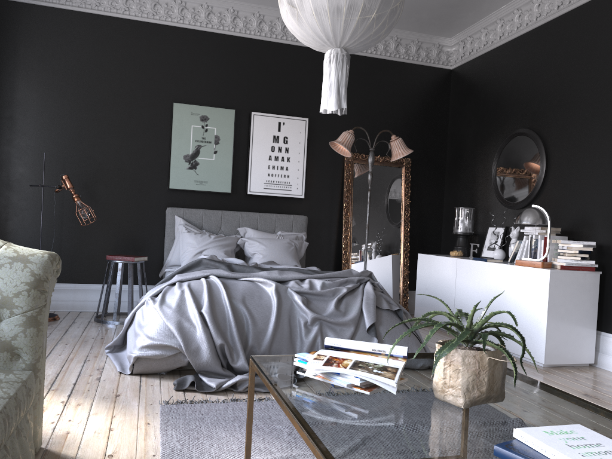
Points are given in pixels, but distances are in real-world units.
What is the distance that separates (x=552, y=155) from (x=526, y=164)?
36 cm

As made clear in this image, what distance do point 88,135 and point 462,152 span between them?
4.81 meters

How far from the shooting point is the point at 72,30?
20.3 ft

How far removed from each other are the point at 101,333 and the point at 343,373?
3.99m

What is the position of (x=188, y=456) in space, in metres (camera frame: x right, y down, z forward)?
(-0.56, 1.04, 2.54)

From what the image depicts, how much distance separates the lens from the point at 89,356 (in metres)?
4.28

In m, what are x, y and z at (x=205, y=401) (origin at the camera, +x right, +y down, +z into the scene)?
(-0.63, 1.01, 3.32)

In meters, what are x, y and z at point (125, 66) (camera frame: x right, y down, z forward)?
(-2.17, -2.09, 6.36)

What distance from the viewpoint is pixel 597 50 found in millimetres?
5097

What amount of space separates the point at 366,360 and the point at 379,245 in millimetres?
5402

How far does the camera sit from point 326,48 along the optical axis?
328 centimetres

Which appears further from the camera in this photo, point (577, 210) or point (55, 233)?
point (55, 233)

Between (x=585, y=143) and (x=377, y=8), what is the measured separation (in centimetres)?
321

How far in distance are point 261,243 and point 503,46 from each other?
12.5 ft

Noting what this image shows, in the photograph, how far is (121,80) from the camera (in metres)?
6.35

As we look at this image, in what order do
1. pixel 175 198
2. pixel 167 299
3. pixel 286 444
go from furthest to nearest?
1. pixel 175 198
2. pixel 167 299
3. pixel 286 444

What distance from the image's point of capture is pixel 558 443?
1340mm

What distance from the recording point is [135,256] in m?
5.87

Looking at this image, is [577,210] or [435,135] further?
[435,135]

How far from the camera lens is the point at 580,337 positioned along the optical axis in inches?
188

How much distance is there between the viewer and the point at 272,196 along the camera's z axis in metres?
6.87

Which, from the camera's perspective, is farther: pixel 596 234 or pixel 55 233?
pixel 55 233

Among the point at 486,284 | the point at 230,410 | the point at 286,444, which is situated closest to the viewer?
the point at 286,444
